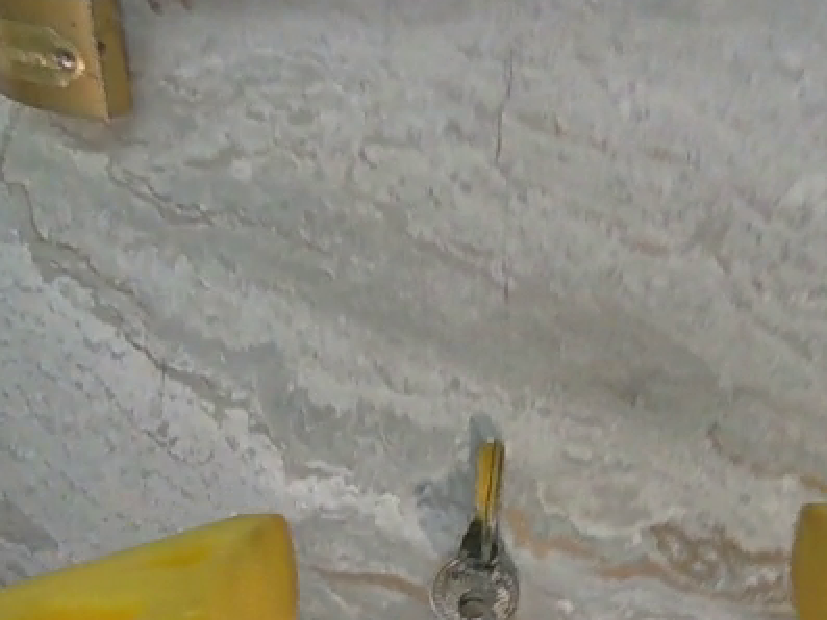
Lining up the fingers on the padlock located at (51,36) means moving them 92 mm to the left and 42 mm up.
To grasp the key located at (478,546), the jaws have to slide left.
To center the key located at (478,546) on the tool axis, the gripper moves 11 mm to the left and 40 mm down.
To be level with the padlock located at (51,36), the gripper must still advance 86 mm.
